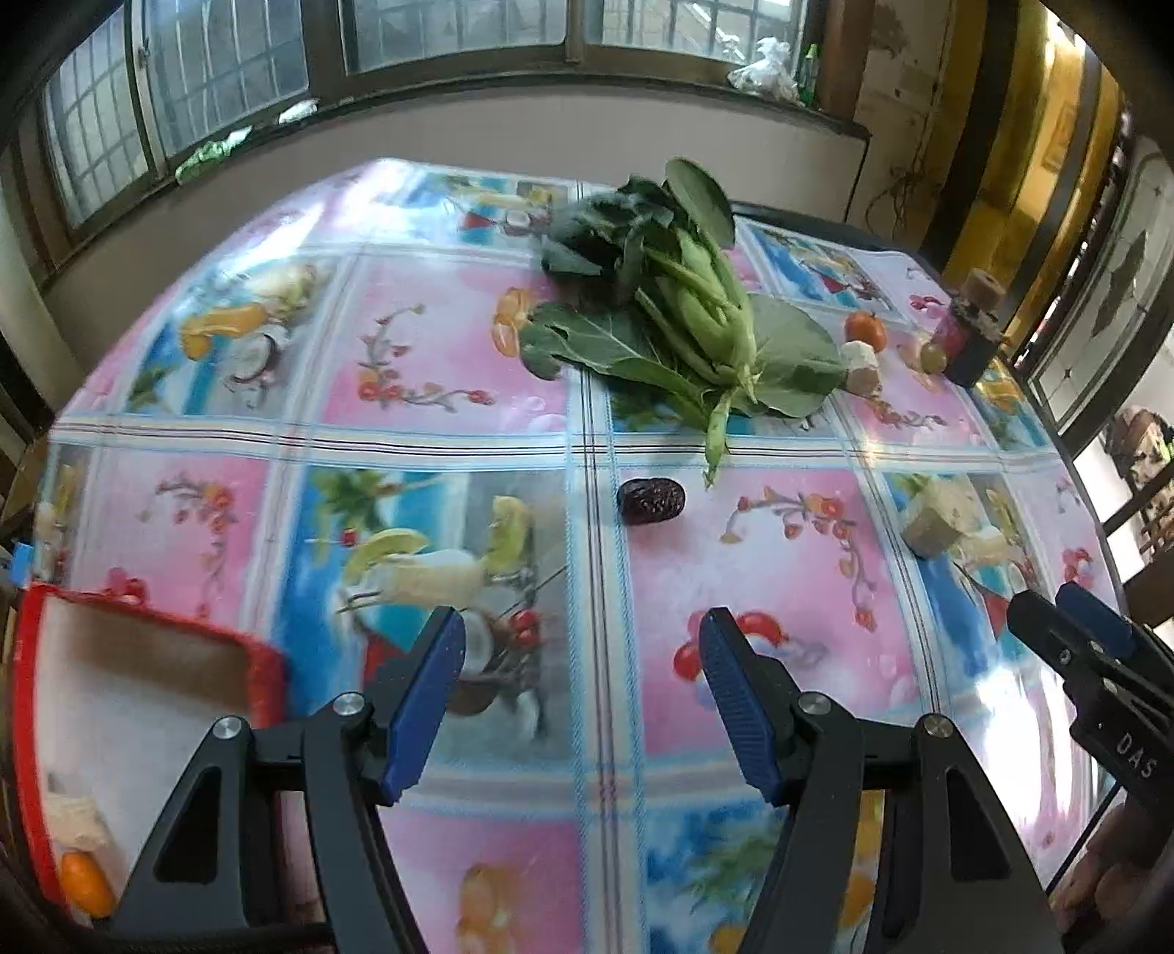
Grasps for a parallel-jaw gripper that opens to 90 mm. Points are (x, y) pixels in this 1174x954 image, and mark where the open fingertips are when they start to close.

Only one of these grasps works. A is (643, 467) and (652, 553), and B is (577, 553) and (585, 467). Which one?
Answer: A

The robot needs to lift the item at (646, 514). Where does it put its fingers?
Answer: [[643, 471], [654, 548]]

